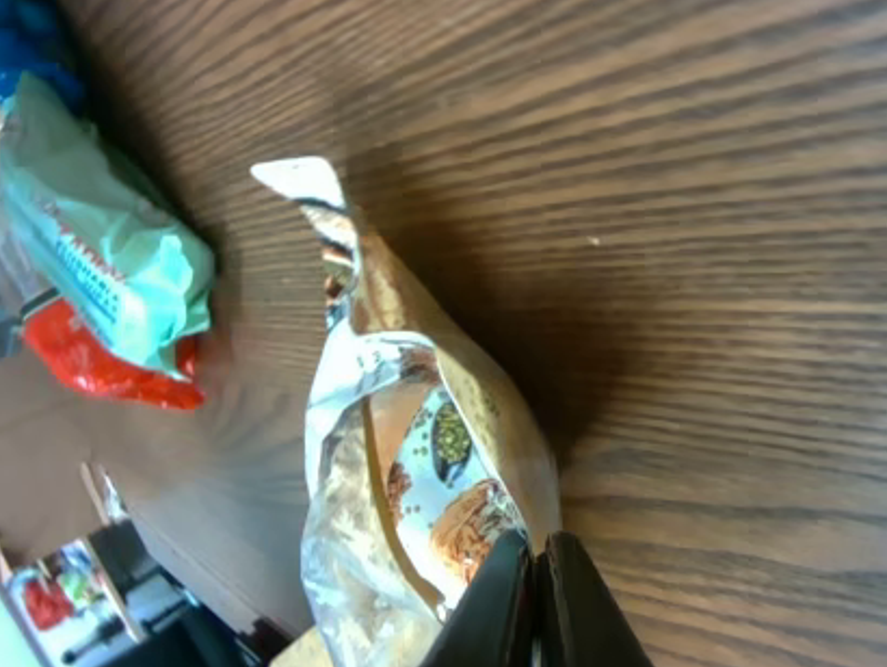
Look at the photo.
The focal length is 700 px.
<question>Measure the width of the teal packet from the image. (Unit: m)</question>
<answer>0.052 m</answer>
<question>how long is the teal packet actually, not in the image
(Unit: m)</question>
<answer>0.099 m</answer>
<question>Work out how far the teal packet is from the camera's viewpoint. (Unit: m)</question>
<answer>0.247 m</answer>
